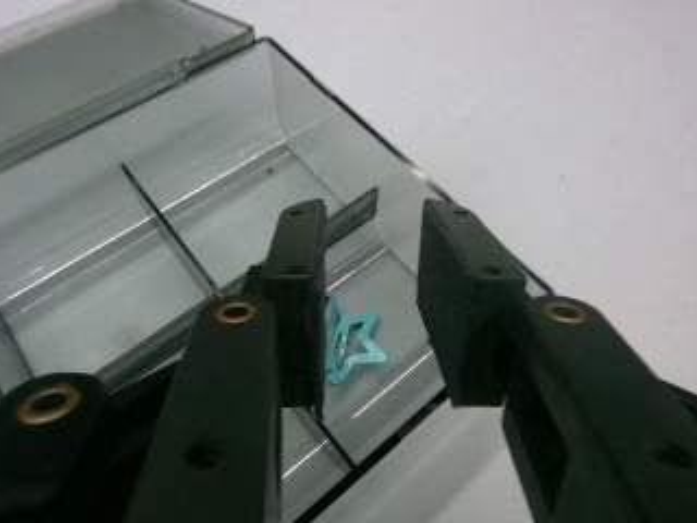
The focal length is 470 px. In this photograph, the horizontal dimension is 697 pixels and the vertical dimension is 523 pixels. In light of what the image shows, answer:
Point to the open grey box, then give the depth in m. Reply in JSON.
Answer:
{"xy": [96, 251], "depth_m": 0.165}

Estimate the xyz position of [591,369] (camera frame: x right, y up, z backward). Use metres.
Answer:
(0.033, -0.015, -0.064)

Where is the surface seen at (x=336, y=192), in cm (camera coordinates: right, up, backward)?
(-0.5, 2.6, -17.8)

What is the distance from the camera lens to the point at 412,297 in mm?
160

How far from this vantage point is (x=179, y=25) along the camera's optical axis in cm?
23.0

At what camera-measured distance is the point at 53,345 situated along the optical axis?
0.484ft

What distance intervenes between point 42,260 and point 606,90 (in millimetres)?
246

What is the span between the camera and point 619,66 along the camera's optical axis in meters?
0.227

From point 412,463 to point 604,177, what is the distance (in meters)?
0.138

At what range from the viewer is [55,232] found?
16.7 centimetres

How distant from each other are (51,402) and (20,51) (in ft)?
0.745

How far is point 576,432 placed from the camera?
2.31 inches

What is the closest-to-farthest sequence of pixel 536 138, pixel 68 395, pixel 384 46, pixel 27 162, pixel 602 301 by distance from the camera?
pixel 68 395
pixel 27 162
pixel 602 301
pixel 536 138
pixel 384 46

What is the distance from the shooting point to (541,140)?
201 mm

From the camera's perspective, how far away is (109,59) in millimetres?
216

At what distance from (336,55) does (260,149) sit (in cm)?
7.0

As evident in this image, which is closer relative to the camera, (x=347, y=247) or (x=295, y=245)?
(x=295, y=245)

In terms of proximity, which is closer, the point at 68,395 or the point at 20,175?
the point at 68,395
